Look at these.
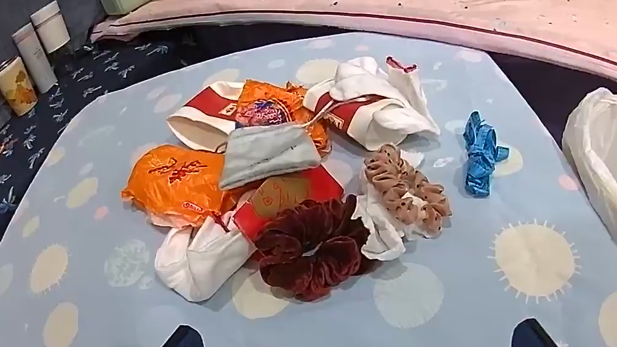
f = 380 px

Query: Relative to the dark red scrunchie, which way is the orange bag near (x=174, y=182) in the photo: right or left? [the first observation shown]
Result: left
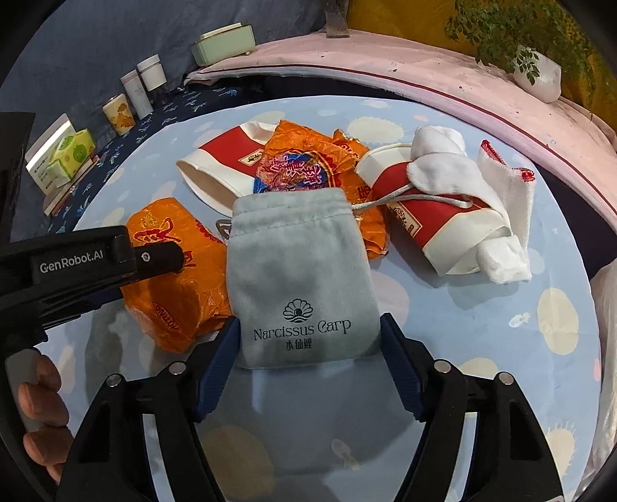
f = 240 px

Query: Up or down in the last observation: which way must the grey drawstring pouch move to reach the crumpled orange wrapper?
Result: up
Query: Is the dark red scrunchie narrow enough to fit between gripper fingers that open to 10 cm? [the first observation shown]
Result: yes
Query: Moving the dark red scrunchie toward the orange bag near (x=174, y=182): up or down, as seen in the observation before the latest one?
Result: up
